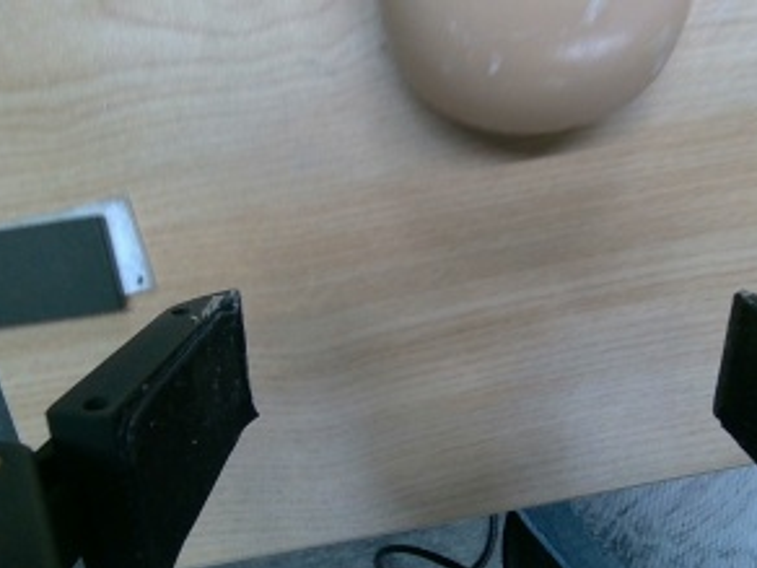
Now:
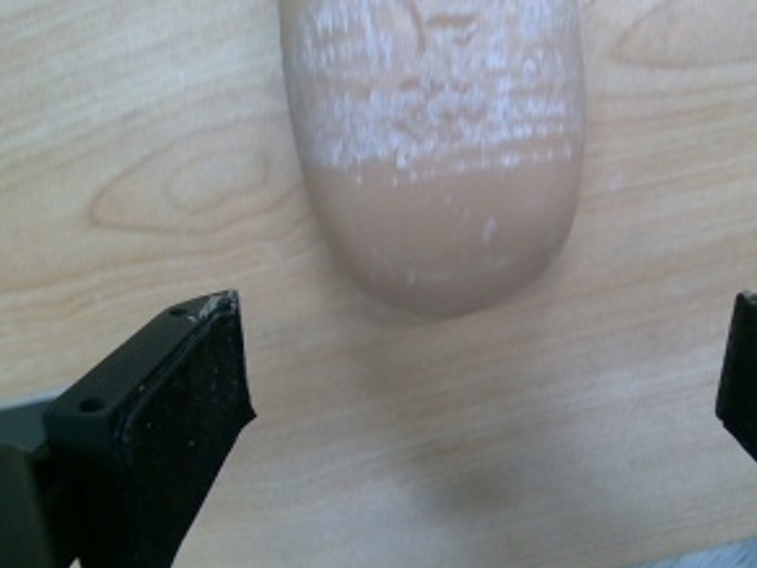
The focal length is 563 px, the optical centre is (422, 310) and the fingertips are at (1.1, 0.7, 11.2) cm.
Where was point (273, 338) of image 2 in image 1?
[309, 170]
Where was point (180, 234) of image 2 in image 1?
[208, 35]
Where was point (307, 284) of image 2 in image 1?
[354, 106]
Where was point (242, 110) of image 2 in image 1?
out of view
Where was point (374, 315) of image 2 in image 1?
[430, 151]
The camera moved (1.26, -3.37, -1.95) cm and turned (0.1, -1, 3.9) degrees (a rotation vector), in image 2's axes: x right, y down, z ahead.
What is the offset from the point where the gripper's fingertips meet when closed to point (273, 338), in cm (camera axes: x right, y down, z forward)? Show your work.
In image 1: (309, 170)
Lens distortion: small
Without the rotation = (309, 170) rotated by (-0.1, 1, -3.9) degrees = (310, 179)
Parallax in y = 179 − 338 = -159 px
Pixels from centre = 179 − 310 = -131 px
Depth = (focal length × move down − pixels from centre × move ahead) ÷ parallax = (563 × (-3.37) − (-131) × (-1.95)) ÷ (-159) = (-1897.31 − 255.45) ÷ (-159) = -2152.76 ÷ (-159) = 13.5 cm
Right of the camera = (x − centre x) × depth ÷ focal length = (273 − 422) × 13.5 ÷ 563 = -3.6 cm
Down from the camera = (y − centre y) × depth ÷ focal length = (338 − 310) × 13.5 ÷ 563 = 0.7 cm
From the fingertips = (right, down, depth) − fingertips = (-3.6, 0.7, 13.5) − (1.1, 0.7, 11.2) = (-4.7, 0.0, 2.3) cm
Between the fingers? no
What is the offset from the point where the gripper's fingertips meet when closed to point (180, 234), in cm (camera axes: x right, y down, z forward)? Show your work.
In image 1: (208, 35)
Lens distortion: small
Without the rotation = (208, 35) rotated by (-0.1, 1, -3.9) degrees = (201, 53)
Parallax in y = 53 − 234 = -181 px
Pixels from centre = 53 − 310 = -257 px
Depth = (focal length × move down − pixels from centre × move ahead) ÷ parallax = (563 × (-3.37) − (-257) × (-1.95)) ÷ (-181) = (-1897.31 − 501.15) ÷ (-181) = -2398.46 ÷ (-181) = 13.3 cm
Right of the camera = (x − centre x) × depth ÷ focal length = (180 − 422) × 13.3 ÷ 563 = -5.7 cm
Down from the camera = (y − centre y) × depth ÷ focal length = (234 − 310) × 13.3 ÷ 563 = -1.8 cm
From the fingertips = (right, down, depth) − fingertips = (-5.7, -1.8, 13.3) − (1.1, 0.7, 11.2) = (-6.8, -2.5, 2.1) cm
Between the fingers? no
